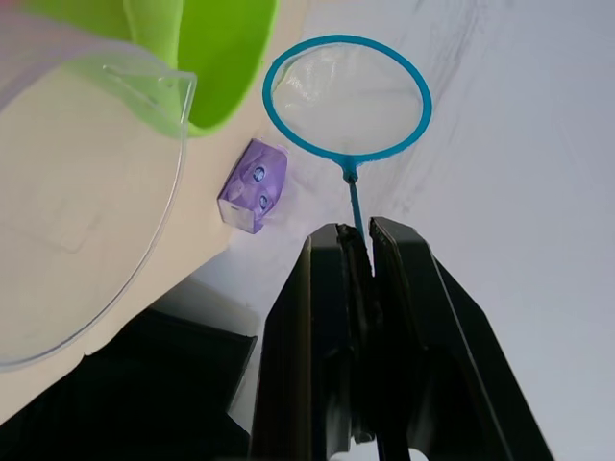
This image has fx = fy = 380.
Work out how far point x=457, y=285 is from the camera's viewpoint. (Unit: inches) Around 2.7 in.
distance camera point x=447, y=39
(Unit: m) Close to 0.621 m.
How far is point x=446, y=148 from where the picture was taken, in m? Close to 0.642 m.
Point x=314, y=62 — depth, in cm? Roughly 17.9 cm.
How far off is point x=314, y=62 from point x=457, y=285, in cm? About 14.5 cm, straight-line.
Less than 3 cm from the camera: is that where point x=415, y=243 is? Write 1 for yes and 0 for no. 0
